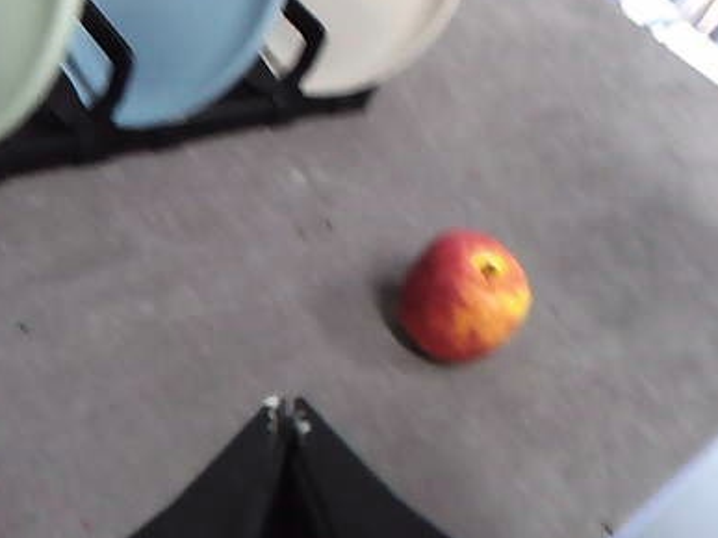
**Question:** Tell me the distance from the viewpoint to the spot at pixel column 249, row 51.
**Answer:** roughly 47.0 cm

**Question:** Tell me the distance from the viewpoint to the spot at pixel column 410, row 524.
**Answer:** roughly 9.3 cm

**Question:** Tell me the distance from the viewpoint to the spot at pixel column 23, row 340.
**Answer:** roughly 40.9 cm

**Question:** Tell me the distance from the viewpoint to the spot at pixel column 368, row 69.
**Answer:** roughly 60.0 cm

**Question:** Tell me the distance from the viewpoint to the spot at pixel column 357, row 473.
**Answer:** roughly 10.5 cm

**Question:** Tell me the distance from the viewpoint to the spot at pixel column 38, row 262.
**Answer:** roughly 44.4 cm

